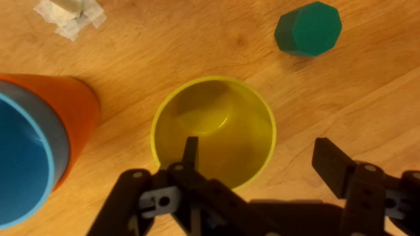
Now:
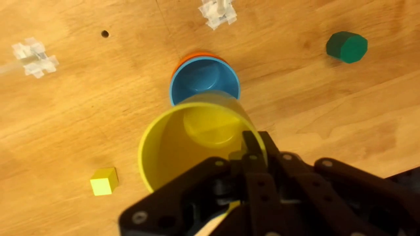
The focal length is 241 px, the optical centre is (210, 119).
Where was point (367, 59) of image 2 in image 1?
[353, 47]
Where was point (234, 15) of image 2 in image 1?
[100, 11]
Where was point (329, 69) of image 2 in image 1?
[292, 75]
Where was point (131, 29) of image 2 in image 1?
out of view
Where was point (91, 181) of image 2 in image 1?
out of view
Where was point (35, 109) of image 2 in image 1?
out of view
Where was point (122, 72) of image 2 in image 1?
out of view
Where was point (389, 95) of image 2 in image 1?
[406, 100]
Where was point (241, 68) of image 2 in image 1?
[140, 96]
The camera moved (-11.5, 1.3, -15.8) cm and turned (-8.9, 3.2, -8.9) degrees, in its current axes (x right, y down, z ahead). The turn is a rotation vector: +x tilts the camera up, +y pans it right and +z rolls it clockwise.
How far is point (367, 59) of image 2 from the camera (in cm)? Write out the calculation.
In image 1: (353, 47)
Lens distortion: small
With the camera's turn undone = (353, 47) rotated by (8.9, -3.2, 8.9) degrees = (355, 30)
Disparity in y = 30 − 59 = -29 px
Pixels from centre = 30 − 119 = -89 px
Depth = (focal length × move down − pixels from centre × move ahead) ÷ disparity = (241 × 1.3 − (-89) × (-15.8)) ÷ (-29) = (313.3 − 1406.2) ÷ (-29) = -1092.9 ÷ (-29) = 37.7 cm
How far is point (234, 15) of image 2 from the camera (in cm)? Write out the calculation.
In image 1: (100, 11)
Lens distortion: small
With the camera's turn undone = (100, 11) rotated by (8.9, -3.2, 8.9) degrees = (95, -61)
Disparity in x = 95 − 234 = -139 px
Pixels from centre = 95 − 210 = -115 px
Depth = (focal length × move right − pixels from centre × move ahead) ÷ disparity = (241 × (-11.5) − (-115) × (-15.8)) ÷ (-139) = (-2771.5 − 1817) ÷ (-139) = -4588.5 ÷ (-139) = 33.0 cm
